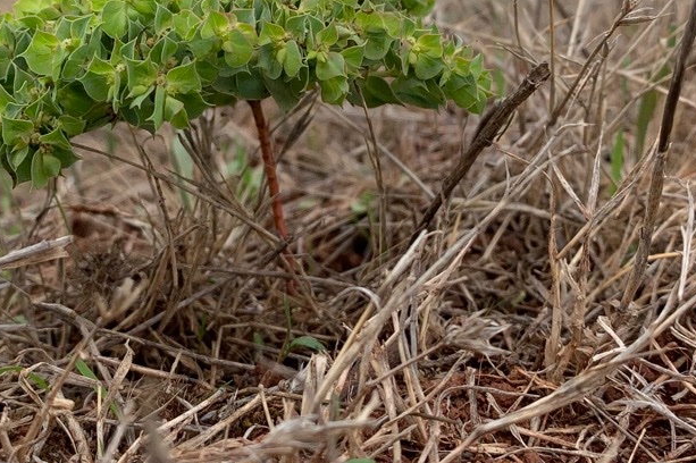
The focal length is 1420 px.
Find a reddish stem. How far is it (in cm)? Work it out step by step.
Pixel: (271, 181)
Opposite edges: (256, 100), (294, 269)
Apparent span = √((294 − 256)² + (269 − 100)²) = 173 px
True span ≈ 4.4 cm
Depth = focal length × true span ÷ apparent span = 1420 × 4.4 ÷ 173 = 36.1 cm
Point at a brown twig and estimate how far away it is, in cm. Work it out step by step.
Pixel: (480, 144)
Opposite edges: (405, 249), (543, 62)
Apparent span = √((543 − 405)² + (249 − 62)²) = 232 px
True span ≈ 5.6 cm
Depth = focal length × true span ÷ apparent span = 1420 × 5.6 ÷ 232 = 34.3 cm
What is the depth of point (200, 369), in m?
0.359
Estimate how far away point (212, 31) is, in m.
0.311
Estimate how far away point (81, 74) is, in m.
0.315
